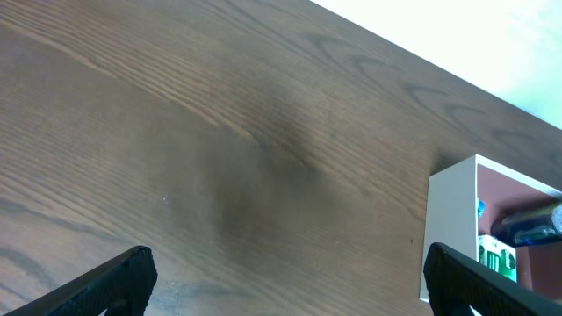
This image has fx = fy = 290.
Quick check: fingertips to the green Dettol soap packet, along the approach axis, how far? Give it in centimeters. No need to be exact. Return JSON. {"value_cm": 23}
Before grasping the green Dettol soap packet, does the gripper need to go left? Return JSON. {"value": false}
